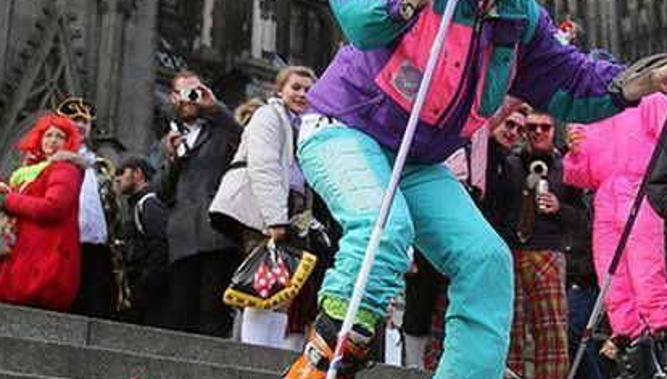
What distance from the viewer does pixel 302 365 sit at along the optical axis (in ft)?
11.4

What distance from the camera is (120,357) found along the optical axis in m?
4.27

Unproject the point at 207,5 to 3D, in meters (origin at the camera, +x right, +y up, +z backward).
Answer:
(-2.45, 3.56, -21.33)

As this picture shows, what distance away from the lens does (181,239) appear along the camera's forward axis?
6647 millimetres

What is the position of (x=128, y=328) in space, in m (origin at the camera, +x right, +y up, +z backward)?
(-0.90, -0.60, -4.86)

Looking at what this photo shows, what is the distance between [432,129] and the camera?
3.65 m

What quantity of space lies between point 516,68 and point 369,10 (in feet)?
2.54

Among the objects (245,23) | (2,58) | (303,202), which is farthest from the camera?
(245,23)

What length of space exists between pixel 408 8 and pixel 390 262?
0.79 meters

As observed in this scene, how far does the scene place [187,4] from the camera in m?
23.5

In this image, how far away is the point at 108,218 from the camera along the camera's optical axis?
285 inches

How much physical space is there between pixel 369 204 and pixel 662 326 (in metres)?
3.64

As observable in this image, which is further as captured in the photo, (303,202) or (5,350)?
(303,202)

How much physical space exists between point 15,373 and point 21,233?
8.84ft

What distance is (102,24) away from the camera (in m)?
13.7

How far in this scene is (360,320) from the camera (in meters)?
3.37

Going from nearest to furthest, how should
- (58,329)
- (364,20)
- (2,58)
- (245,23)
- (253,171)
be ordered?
1. (364,20)
2. (58,329)
3. (253,171)
4. (2,58)
5. (245,23)

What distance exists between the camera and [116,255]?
7231 millimetres

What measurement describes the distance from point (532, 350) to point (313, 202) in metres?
1.71

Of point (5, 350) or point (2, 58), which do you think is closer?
point (5, 350)

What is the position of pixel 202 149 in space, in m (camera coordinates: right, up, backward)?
(-0.81, 0.25, -6.82)

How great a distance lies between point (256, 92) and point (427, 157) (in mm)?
16067

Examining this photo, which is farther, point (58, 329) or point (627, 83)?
point (58, 329)
